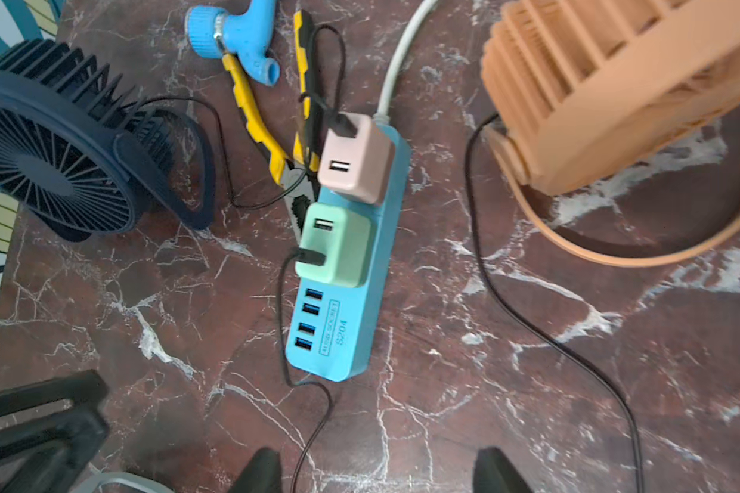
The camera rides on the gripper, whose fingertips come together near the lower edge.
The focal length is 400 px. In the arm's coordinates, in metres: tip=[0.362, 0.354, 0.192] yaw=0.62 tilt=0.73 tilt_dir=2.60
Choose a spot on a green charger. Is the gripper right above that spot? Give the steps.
Green charger: pixel (335, 231)
Where the gripper would land: (470, 380)
Gap right in the picture ≈ -0.059 m
Gap up in the picture ≈ 0.078 m
Picture right, in the arm's axes = (cos(yaw), sin(yaw)) = (cos(0.62), sin(0.62)) = (0.814, 0.581)
Picture up, in the arm's axes = (-sin(yaw), cos(yaw)) = (-0.581, 0.814)
Move = gap right * picture right + gap up * picture up = -0.059 * (0.814, 0.581) + 0.078 * (-0.581, 0.814) = (-0.093, 0.029) m
New position = tip + move = (0.362, 0.354) + (-0.093, 0.029) = (0.269, 0.383) m
Length of the move = sqrt((-0.093)^2 + 0.029^2) = 0.097 m
Lined up (within 0.02 m)? 0.097 >= 0.02, so no
